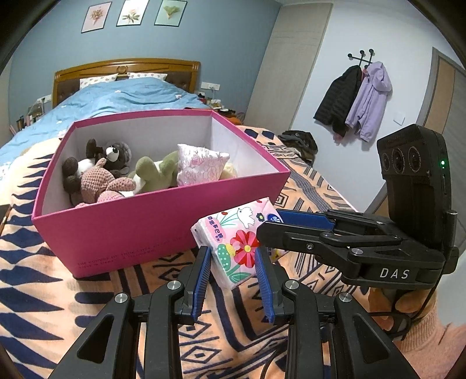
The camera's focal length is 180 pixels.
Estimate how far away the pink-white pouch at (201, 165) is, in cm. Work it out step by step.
Actual size ~ 6.5 cm
Endpoints: (178, 165), (224, 166)
Size in the image = sqrt((224 - 178)**2 + (166 - 165)**2) = 46 px
Depth = focal length * actual size / size in the image = 180 * 6.5 / 46 = 25.4 cm
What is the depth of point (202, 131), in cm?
36.7
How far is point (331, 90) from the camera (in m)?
1.171
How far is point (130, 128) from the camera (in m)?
0.272
